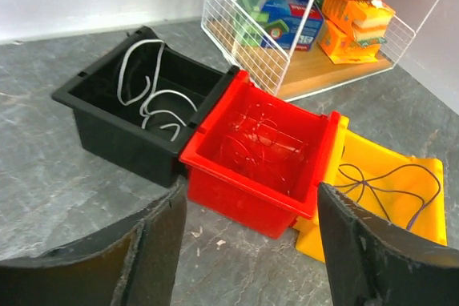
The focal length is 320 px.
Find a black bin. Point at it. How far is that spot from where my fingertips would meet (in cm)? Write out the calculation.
Where the fingertips would meet: pixel (251, 194), depth ≈ 14.9 cm
Black bin: pixel (110, 119), depth ≈ 25.9 cm
Ahead = object depth - fingertip depth = 25.9 - 14.9 = 11.0 cm
Right of the fingertips ≈ -11.9 cm
Down from the fingertips ≈ -4.7 cm
Distance = √(ahead² + right² + down²) = √(11.0² + (-11.9)² + (-4.7)²) = 16.9 cm
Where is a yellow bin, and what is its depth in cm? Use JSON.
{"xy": [375, 160], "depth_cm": 38.6}
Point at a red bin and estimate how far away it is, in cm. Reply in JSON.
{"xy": [257, 154], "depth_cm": 37.6}
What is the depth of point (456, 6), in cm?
53.7
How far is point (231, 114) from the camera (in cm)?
34.5
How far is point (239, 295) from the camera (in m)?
0.277
